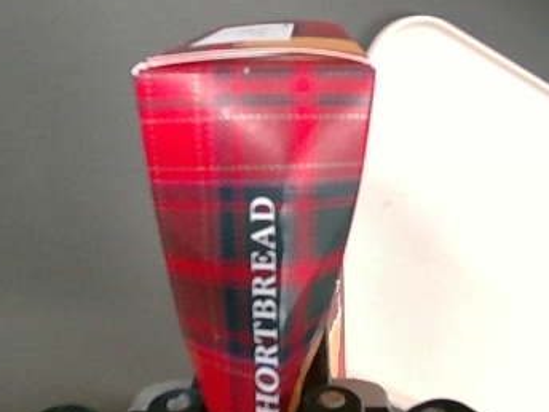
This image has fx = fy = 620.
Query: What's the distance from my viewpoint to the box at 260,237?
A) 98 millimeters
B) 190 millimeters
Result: A
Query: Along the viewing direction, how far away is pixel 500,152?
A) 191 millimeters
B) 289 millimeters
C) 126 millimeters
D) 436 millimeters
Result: D
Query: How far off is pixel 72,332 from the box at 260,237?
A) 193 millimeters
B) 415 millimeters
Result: B
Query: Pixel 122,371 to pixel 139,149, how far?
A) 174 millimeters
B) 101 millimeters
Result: A
